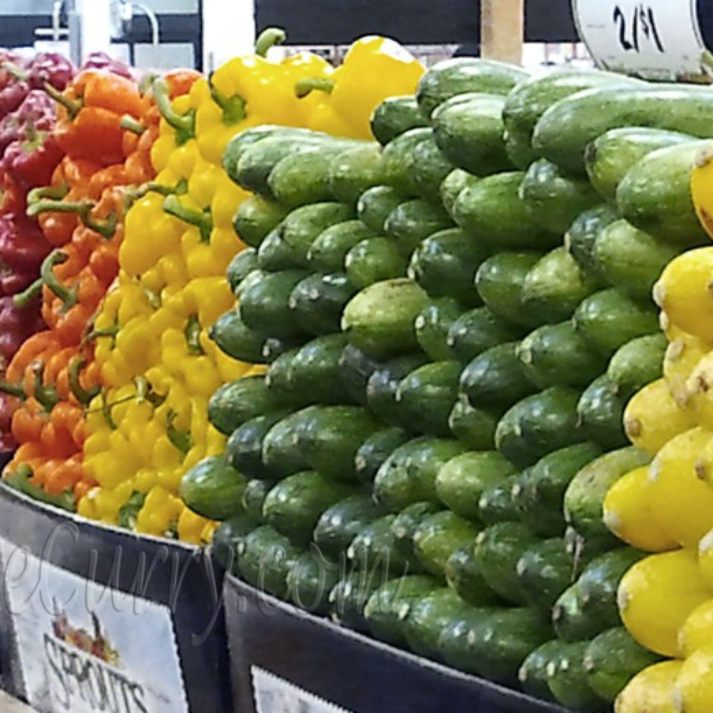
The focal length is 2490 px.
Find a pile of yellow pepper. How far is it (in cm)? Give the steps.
Pixel: (193, 272)
Edge pixels: (99, 518), (283, 38)
Size in the image = sqrt((283 - 99)**2 + (518 - 38)**2) = 514 px
True size ~ 50.8 cm
Distance from the camera = focal length * true size / size in the image = 2490 * 50.8 / 514 = 246.1 cm
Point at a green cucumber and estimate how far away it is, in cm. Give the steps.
Pixel: (548, 96)
Edge pixels: (503, 118), (623, 75)
Size in the image = sqrt((623 - 503)**2 + (118 - 75)**2) = 127 px
True size ~ 10.1 cm
Distance from the camera = focal length * true size / size in the image = 2490 * 10.1 / 127 = 198.0 cm
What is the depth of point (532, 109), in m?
1.96
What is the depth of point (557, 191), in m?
1.91
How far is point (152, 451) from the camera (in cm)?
248.2
